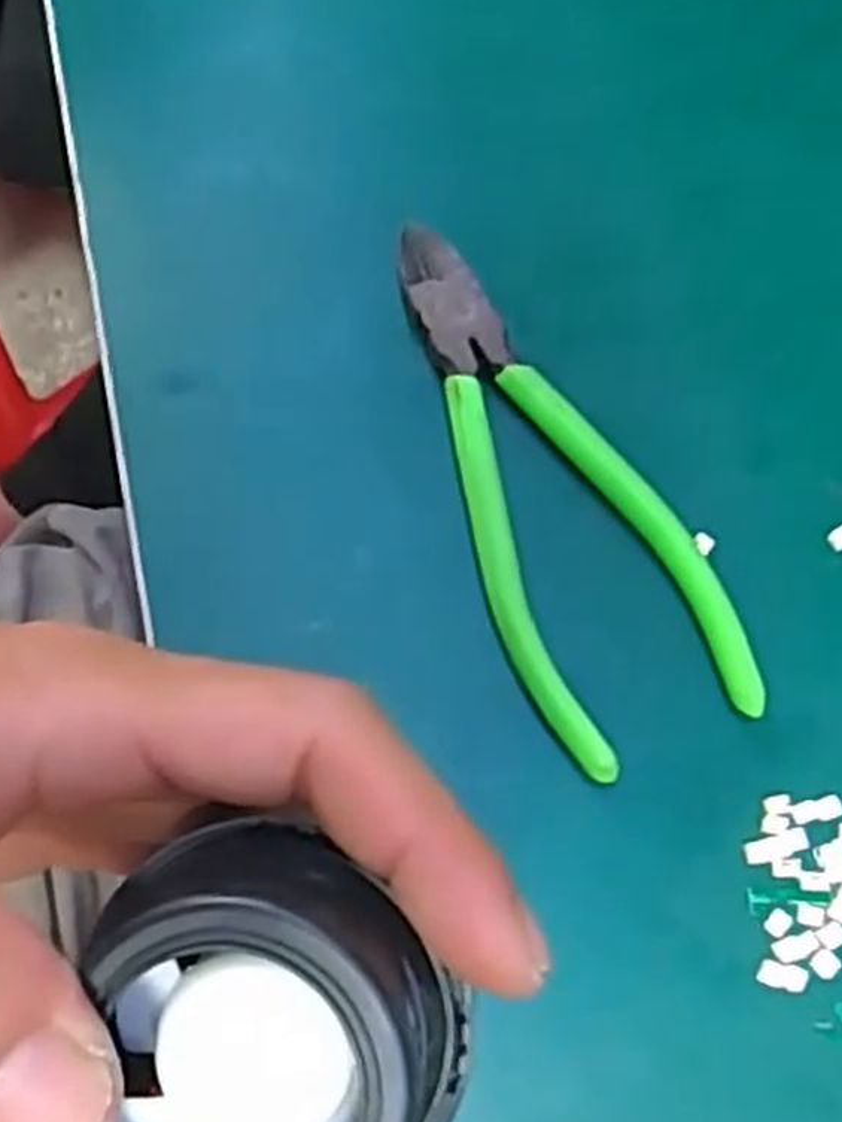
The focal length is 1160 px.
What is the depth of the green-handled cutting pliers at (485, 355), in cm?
30.1
